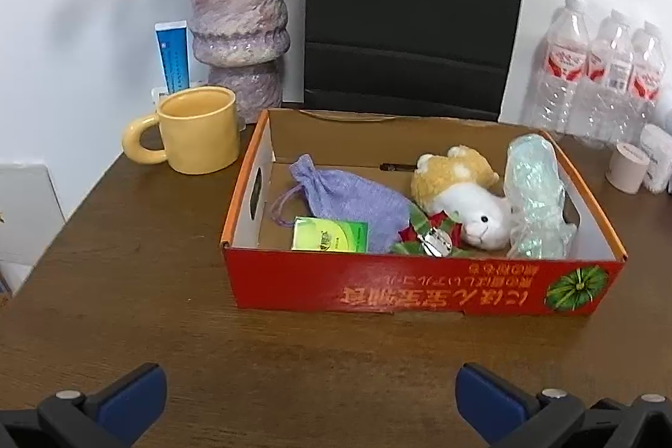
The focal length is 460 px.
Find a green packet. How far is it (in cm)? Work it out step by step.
Pixel: (310, 234)
Opposite edges: (293, 233), (367, 236)
Span in pixels = √((367 − 293)² + (236 − 233)²) = 74 px
True span ≈ 6.5 cm
Distance = focal length × true span / span in pixels = 460 × 6.5 / 74 = 40.4 cm
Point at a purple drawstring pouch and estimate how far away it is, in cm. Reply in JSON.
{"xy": [334, 194], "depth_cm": 45.5}
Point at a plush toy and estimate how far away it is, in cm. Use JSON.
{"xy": [453, 185], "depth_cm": 41.8}
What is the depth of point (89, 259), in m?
0.42
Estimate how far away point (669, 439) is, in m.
0.06
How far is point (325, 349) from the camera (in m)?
0.35
